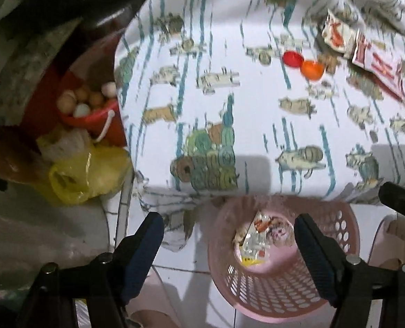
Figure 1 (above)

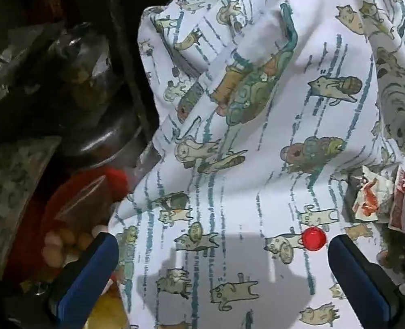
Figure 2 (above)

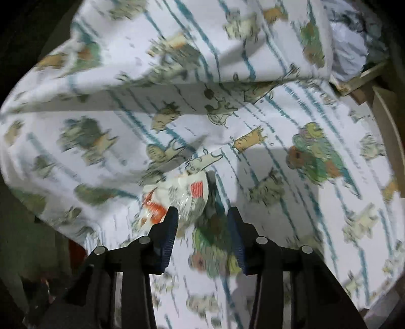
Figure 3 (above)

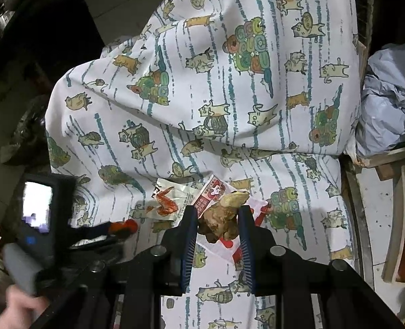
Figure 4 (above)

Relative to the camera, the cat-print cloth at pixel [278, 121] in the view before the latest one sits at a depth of 17.0 cm.
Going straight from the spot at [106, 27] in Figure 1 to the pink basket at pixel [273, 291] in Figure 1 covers 69.2 cm.
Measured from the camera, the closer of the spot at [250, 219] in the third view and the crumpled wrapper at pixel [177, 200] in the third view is the spot at [250, 219] in the third view.
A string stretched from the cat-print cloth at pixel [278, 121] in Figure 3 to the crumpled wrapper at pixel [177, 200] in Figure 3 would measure 15.8 cm.
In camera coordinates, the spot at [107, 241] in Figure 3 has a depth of 24.4 cm.
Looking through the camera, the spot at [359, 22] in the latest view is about 21.4 cm away.
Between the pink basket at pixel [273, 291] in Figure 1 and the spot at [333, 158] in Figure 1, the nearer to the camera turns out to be the spot at [333, 158] in Figure 1.
